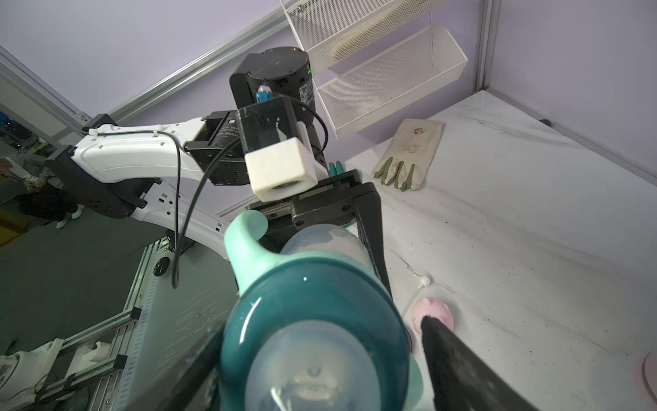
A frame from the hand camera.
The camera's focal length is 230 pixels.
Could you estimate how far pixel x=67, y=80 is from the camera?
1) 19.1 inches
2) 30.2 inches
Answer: 1
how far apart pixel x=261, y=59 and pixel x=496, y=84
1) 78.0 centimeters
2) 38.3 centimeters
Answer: 1
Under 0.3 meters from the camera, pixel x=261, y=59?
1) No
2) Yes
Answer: 2
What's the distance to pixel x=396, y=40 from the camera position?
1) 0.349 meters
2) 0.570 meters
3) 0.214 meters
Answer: 2
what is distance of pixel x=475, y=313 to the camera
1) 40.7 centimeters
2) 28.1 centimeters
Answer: 1
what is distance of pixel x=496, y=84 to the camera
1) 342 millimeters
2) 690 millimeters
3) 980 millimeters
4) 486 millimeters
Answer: 2
